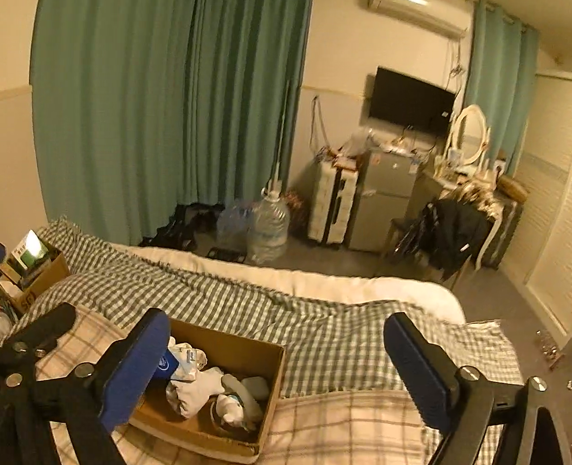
- Next: depth of point [515, 226] minus depth of the cardboard box at [205, 439].
- 168.6 cm.
- Next: depth of point [326, 169] minus depth of point [163, 402].
- 148.5 cm.
- Next: depth of the smaller box at [49, 272] minus depth of point [356, 407].
- 13.6 cm.
- Next: depth of point [418, 237] minus depth of point [294, 285].
- 56.8 cm.
- Please report the distance between the lens and point [120, 125].
- 123.1 cm.
- How much is the distance from the smaller box at [49, 272] to the cardboard box at [205, 439]?
- 56.9 cm.
